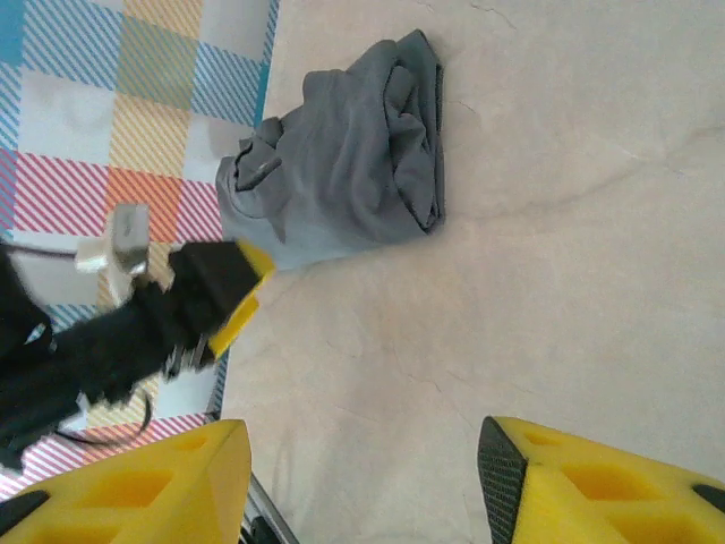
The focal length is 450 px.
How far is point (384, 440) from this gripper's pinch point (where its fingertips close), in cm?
27.4

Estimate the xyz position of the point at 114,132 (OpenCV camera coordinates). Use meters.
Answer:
(-0.288, -0.168, 0.525)

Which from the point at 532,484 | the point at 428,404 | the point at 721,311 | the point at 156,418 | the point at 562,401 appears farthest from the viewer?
the point at 156,418

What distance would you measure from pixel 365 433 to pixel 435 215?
0.19m

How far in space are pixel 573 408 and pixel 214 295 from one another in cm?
22.1

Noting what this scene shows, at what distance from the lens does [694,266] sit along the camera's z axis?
0.19 metres

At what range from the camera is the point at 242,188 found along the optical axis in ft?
1.36

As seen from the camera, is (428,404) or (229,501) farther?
(428,404)

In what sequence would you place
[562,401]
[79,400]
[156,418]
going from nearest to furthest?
1. [562,401]
2. [79,400]
3. [156,418]

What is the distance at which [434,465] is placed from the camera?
30.6 cm

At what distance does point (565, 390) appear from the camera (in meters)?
0.23

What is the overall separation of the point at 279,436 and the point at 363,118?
353mm

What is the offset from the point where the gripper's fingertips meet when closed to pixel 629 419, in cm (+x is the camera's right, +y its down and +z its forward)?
(12.8, 3.4, 11.6)

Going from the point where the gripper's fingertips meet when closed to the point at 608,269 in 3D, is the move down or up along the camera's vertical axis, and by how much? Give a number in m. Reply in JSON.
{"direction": "up", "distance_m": 0.037}

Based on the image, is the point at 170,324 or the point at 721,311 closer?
the point at 721,311

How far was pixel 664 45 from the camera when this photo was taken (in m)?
0.21

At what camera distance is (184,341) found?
286 millimetres

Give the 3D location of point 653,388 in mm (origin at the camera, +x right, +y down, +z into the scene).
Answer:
(136, 52, 202)

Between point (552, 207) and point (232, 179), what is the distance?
0.31 metres

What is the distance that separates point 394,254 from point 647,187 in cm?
18.0

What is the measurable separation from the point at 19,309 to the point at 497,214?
0.28 m

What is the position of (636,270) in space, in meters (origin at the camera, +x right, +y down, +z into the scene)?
(0.133, -0.002, 0.211)

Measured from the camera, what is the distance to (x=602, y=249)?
0.22 meters

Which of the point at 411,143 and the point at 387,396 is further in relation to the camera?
the point at 387,396

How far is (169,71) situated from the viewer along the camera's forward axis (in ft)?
1.79

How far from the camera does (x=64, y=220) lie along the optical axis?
514 millimetres

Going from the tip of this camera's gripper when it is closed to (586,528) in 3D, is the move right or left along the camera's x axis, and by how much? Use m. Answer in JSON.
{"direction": "right", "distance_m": 0.027}
